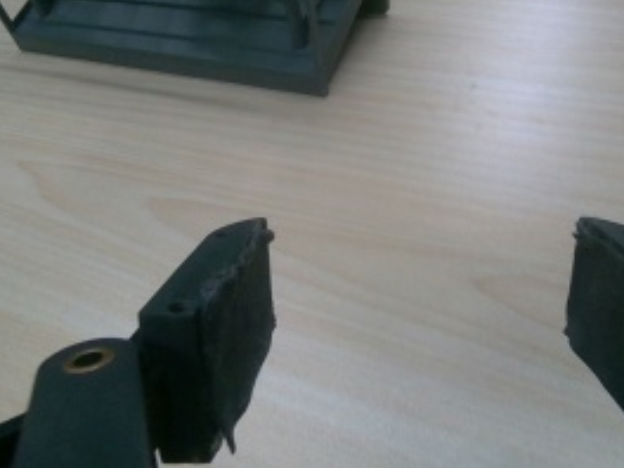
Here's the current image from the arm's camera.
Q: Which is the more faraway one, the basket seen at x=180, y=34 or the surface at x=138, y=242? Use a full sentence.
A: Comparing the surface at x=138, y=242 and the basket seen at x=180, y=34, the more distant object is the basket seen at x=180, y=34.
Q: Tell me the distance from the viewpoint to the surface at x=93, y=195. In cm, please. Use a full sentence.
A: The surface at x=93, y=195 lies at roughly 25.2 cm from the camera.
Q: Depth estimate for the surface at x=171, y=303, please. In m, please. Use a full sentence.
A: In camera coordinates, the surface at x=171, y=303 has a depth of 0.072 m.
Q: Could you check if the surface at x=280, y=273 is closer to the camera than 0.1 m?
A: No
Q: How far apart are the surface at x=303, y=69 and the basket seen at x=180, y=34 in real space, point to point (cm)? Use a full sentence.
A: The estimated distance from the basket seen at x=180, y=34 to the surface at x=303, y=69 is 8.7 cm.
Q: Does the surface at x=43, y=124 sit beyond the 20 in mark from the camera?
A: No
